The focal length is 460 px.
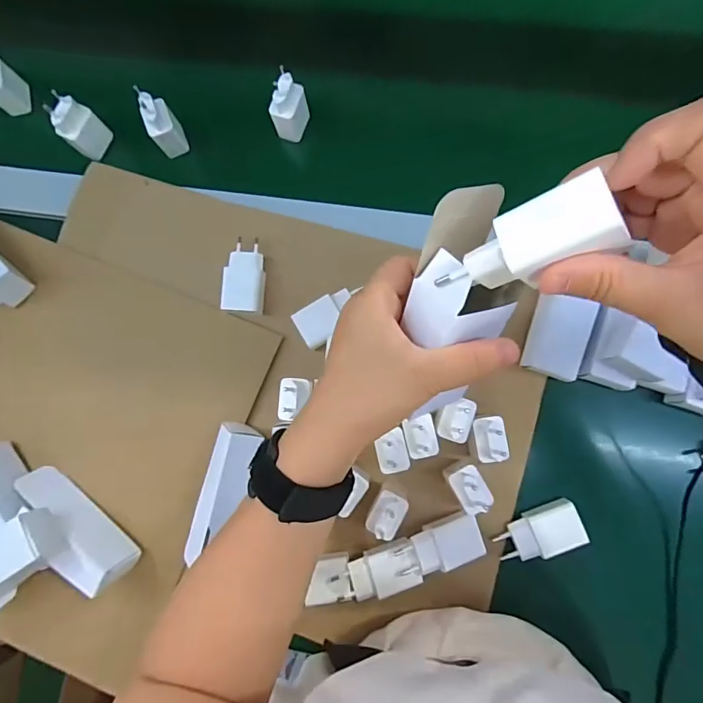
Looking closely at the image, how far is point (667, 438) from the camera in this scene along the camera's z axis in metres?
0.463

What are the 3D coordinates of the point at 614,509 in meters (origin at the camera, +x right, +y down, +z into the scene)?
(0.315, 0.189, 0.553)

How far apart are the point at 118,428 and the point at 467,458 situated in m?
0.399

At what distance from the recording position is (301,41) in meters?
0.730

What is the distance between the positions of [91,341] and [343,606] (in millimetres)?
391

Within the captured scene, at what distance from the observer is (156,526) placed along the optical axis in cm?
56.4

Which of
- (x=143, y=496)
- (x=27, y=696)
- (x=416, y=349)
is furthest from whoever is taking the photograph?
(x=27, y=696)

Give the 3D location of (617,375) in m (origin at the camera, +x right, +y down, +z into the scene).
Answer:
(0.245, 0.022, 0.425)

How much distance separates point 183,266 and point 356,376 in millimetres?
329

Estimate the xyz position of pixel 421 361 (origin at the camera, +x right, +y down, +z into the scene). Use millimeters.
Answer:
(35, 5, 230)

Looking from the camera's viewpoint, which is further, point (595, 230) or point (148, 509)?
point (148, 509)

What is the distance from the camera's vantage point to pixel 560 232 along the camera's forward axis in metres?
0.184

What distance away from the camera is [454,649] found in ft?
1.138

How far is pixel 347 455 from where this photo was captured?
0.804ft

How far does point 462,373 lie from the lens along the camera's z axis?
0.228 m

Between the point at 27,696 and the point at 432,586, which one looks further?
the point at 27,696

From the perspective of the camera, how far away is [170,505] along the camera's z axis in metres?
0.585

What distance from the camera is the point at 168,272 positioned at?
48.4 cm

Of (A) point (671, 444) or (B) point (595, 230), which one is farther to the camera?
(A) point (671, 444)

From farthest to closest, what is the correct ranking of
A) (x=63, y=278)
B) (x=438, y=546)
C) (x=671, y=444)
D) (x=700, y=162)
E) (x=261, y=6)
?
(x=261, y=6)
(x=63, y=278)
(x=671, y=444)
(x=438, y=546)
(x=700, y=162)

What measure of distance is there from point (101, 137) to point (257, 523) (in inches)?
18.97

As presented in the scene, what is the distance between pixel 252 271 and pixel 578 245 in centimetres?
34.7

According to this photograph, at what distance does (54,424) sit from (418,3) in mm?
790
